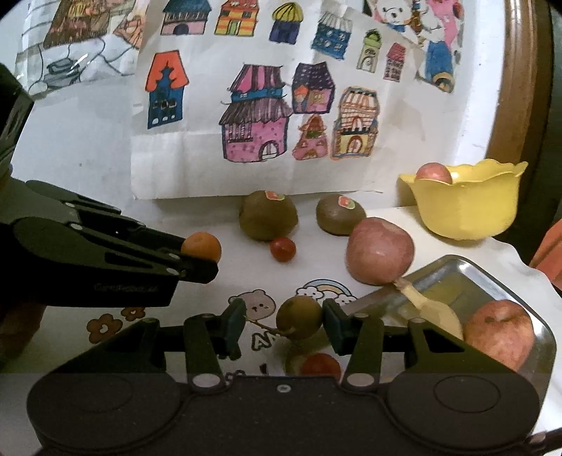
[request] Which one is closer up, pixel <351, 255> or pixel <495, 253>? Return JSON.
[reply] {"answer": "pixel <351, 255>"}
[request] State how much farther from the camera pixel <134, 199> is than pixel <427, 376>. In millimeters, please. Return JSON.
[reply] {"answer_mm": 201}
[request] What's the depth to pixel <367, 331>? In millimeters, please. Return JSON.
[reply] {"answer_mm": 83}
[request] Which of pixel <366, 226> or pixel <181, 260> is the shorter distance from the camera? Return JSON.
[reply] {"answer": "pixel <181, 260>"}
